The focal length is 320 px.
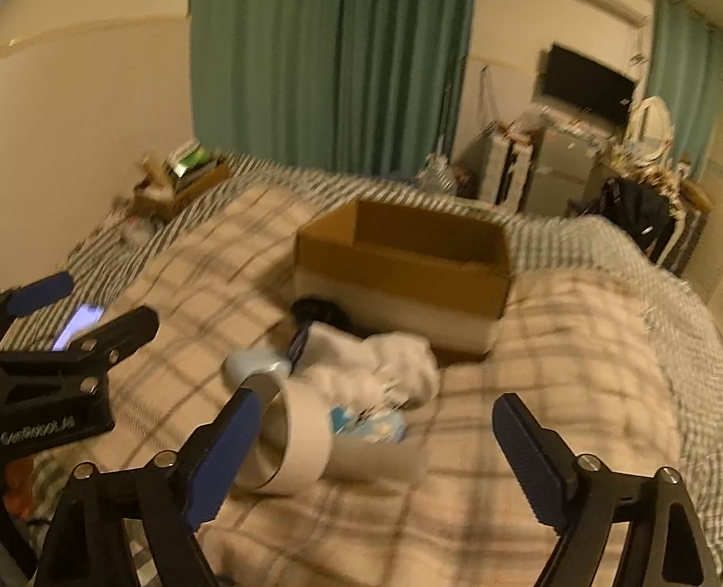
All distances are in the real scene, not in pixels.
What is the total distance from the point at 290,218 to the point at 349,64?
84.81 inches

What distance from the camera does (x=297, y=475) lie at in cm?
15.5

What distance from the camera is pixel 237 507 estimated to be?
0.16 meters

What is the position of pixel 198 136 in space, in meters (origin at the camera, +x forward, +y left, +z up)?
(0.961, 0.589, 0.567)

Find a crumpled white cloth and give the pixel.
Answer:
(378,367)

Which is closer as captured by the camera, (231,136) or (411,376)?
(411,376)

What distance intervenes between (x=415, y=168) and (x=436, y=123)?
40.4 centimetres

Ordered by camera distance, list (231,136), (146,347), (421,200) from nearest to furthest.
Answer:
(146,347), (421,200), (231,136)

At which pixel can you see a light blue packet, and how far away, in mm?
(367, 427), 217 mm

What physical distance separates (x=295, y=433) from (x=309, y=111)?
6.849 ft

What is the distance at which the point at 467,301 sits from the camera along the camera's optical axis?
291mm

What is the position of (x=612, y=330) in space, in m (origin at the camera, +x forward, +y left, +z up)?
(0.313, -0.312, -0.044)

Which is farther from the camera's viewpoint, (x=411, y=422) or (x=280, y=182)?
(x=280, y=182)

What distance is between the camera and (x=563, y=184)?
1.74 metres

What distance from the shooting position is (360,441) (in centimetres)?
18.3

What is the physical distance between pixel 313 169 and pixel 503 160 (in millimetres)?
1267

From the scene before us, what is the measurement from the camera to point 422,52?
1844 mm

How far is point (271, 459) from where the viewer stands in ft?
0.67

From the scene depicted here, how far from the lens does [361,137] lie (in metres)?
2.35
